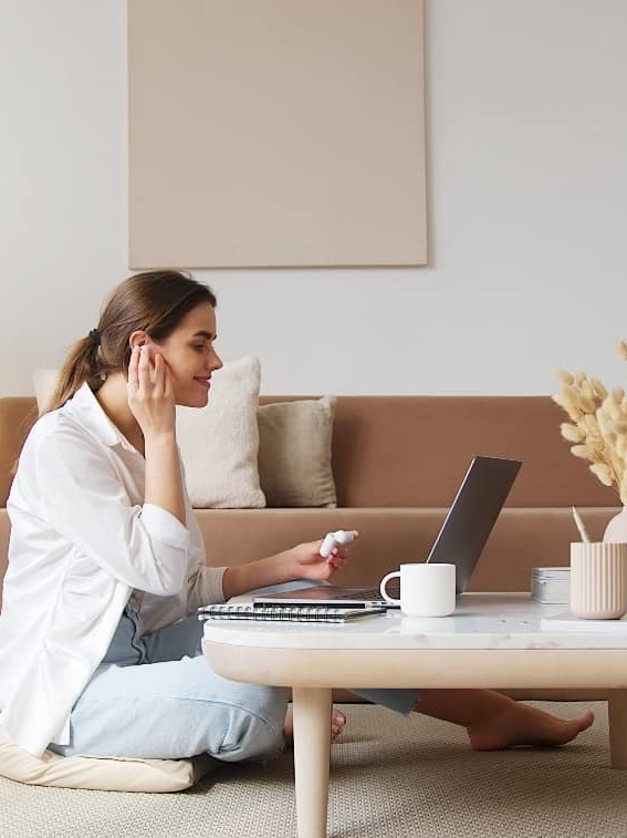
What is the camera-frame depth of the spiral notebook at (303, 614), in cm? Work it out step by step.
Opposite edges: (198, 610), (385, 613)
Actual size across the line of sight: about 26.1 cm
Size in pixels = sqrt((385 - 198)^2 + (613 - 610)^2) = 187 px
Focal length: about 1260 px
Depth = focal length * actual size / size in pixels = 1260 * 26.1 / 187 = 175.9 cm
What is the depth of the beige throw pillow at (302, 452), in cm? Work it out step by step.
Opposite edges: (297, 399), (297, 508)
Actual size across the line of sight: about 30.5 cm
Size in pixels = 508 - 399 = 109 px
Depth = focal length * actual size / size in pixels = 1260 * 30.5 / 109 = 352.6 cm
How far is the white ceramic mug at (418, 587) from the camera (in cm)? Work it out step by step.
Opposite edges: (379, 590), (456, 591)
Actual size across the line of sight: about 11.3 cm
Size in pixels = sqrt((456 - 379)^2 + (591 - 590)^2) = 77 px
Depth = focal length * actual size / size in pixels = 1260 * 11.3 / 77 = 184.9 cm
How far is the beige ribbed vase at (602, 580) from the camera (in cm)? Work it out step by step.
Opposite edges: (598, 541), (598, 620)
Actual size across the line of sight: about 10.8 cm
Size in pixels = 620 - 541 = 79 px
Depth = focal length * actual size / size in pixels = 1260 * 10.8 / 79 = 172.3 cm
